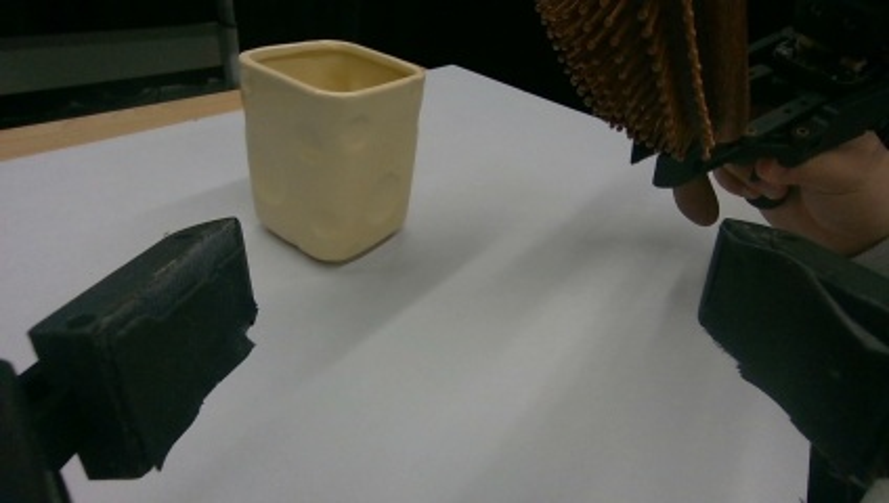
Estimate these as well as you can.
Does the cream square cup near x=332, y=95 surpass 9 in in width? Yes or no? No
From the image, estimate how long the cream square cup near x=332, y=95 really is. Use inches. Around 5.4 in long.
Give me the range from the camera to the brown wooden hairbrush near x=653, y=53. Use inches. I'd say 6.7 in.
